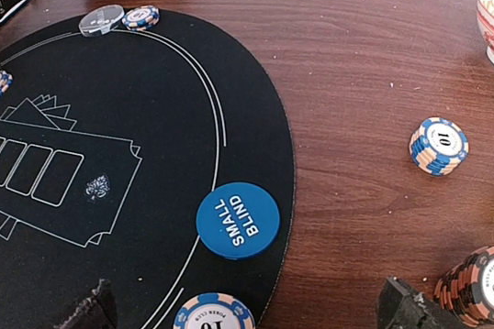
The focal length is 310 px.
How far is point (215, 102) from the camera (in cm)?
24.1
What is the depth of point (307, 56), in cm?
27.2
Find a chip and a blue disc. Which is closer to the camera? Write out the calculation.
Chip: pixel (215, 323), depth ≈ 13.4 cm
Blue disc: pixel (237, 220), depth ≈ 17.6 cm
Depths: 13.4 < 17.6
Closer to the camera: chip
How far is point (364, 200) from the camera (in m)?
0.183
